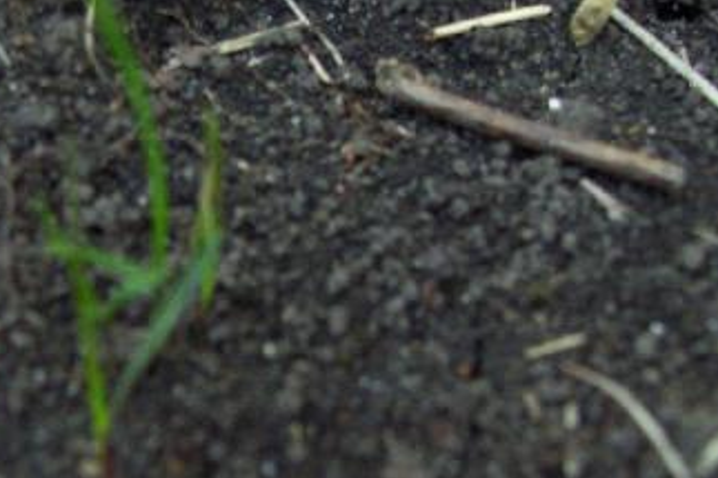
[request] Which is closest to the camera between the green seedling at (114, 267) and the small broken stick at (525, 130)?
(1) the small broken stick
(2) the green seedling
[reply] (2)
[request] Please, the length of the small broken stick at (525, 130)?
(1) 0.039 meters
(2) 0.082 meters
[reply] (1)
